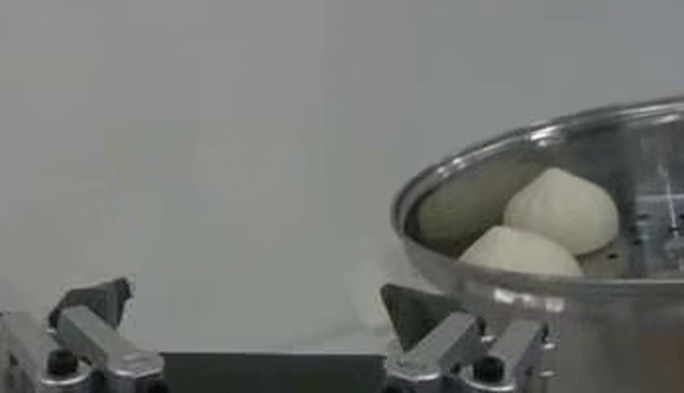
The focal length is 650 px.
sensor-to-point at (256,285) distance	728 mm.
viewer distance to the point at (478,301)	321 mm.
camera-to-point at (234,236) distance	711 mm.
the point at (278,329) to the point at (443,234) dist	329 mm.
